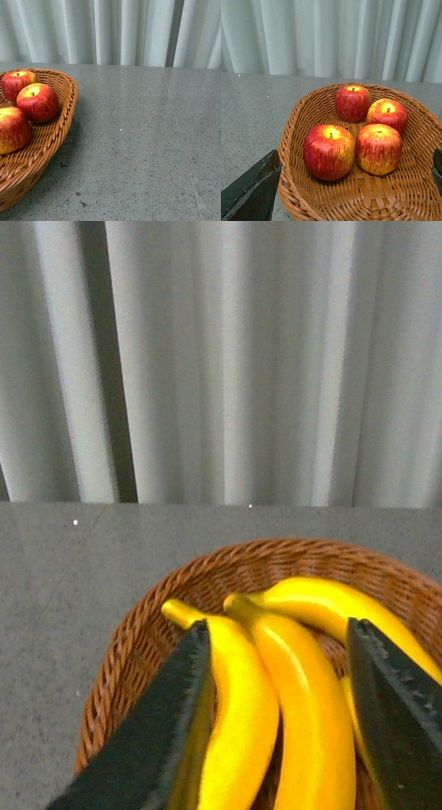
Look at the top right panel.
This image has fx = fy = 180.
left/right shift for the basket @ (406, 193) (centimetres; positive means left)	-8.2
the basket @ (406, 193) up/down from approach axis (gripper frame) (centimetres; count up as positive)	-13.9
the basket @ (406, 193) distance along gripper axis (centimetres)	7.6
